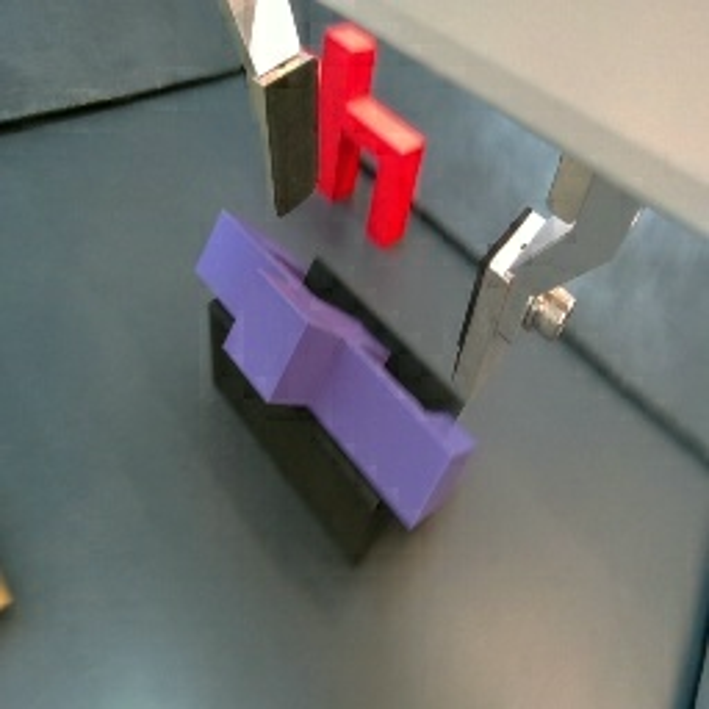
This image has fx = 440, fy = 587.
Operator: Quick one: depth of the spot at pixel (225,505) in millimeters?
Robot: The distance between the lens and the spot at pixel (225,505) is 225 millimeters.
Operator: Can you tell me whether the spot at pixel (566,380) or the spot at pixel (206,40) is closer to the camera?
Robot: Between the spot at pixel (566,380) and the spot at pixel (206,40), the one more in the foreground is the spot at pixel (566,380).
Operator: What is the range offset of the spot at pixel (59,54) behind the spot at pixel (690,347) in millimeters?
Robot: The depth gap between the spot at pixel (690,347) and the farther spot at pixel (59,54) is 68 millimeters.
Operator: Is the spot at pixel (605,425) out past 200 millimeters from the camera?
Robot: yes
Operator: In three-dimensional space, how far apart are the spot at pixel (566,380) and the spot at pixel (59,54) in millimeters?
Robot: The segment joining the spot at pixel (566,380) and the spot at pixel (59,54) has a length of 475 millimeters.
